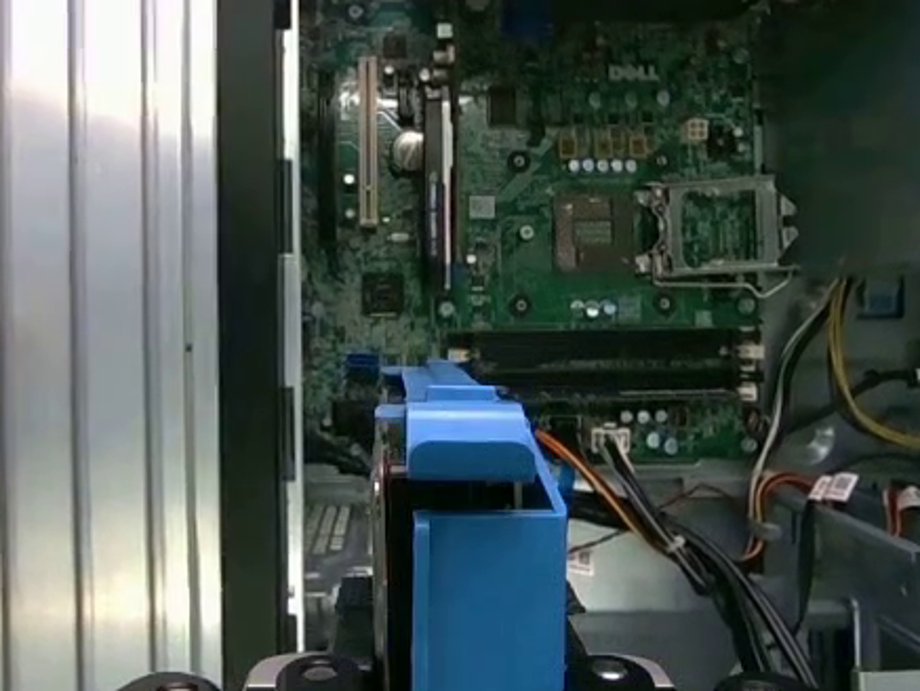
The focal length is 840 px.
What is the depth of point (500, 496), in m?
0.120
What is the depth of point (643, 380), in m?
0.425
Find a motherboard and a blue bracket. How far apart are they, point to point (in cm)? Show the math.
Motherboard: at (548, 211), depth: about 43.5 cm
Blue bracket: at (487, 654), depth: about 11.3 cm
Difference in the image plane: about 11.3 cm
Depth difference = 43.5 - 11.3 = 32.2 cm
Total distance = sqrt(difference in the image plane^2 + depth difference^2) = sqrt(11.3^2 + 32.2^2) = 34.1 cm
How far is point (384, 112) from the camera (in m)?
0.431
